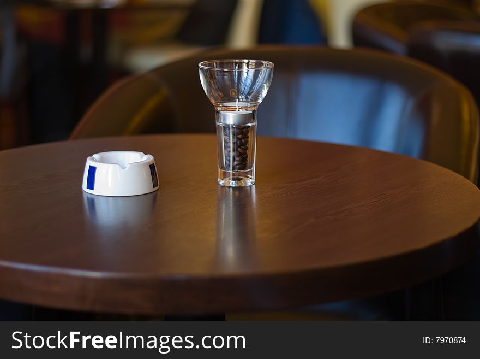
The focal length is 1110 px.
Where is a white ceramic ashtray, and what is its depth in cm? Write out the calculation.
Position in the image: (120, 174)
Edges: (83, 175), (156, 172)
Size in the image = sqrt((156 - 83)**2 + (175 - 172)**2) = 73 px
True size ~ 8.4 cm
Depth = focal length * true size / size in the image = 1110 * 8.4 / 73 = 127.7 cm
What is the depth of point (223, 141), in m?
1.334
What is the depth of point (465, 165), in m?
1.678
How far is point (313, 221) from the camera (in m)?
1.202
